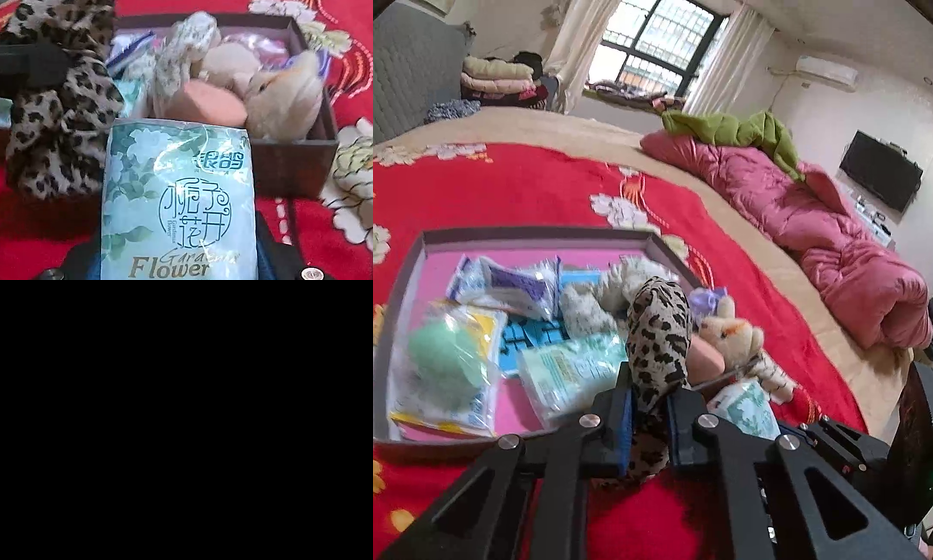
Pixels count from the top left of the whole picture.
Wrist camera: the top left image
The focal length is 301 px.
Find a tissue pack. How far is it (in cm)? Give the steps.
Pixel: (178, 235)
Opposite edges: (100, 227), (255, 233)
Apparent size = sqrt((255 - 100)^2 + (233 - 227)^2) = 155 px
Physical size ≈ 5.1 cm
Depth = focal length * physical size / apparent size = 301 * 5.1 / 155 = 9.9 cm
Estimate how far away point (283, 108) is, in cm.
13.8
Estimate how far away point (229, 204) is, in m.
0.099
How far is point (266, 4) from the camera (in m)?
0.421
